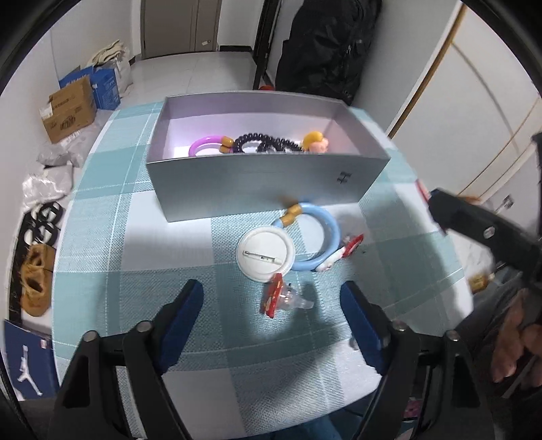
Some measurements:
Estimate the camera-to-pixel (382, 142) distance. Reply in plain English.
Around 27.3 cm.
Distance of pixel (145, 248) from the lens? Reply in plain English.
I'd estimate 13.5 cm.
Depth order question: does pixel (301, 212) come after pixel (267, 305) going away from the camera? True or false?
True
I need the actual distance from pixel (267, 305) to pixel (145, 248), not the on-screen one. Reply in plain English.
Roughly 9.7 cm in a straight line.
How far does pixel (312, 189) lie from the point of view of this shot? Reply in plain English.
The camera is 15.9 cm from pixel (312, 189).
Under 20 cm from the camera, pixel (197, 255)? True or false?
True
